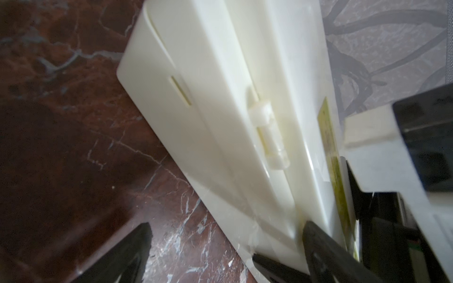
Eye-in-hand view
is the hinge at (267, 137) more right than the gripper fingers Yes
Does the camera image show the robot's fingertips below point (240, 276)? No
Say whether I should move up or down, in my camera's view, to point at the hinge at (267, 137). Up
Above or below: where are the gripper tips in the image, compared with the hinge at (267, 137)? Below
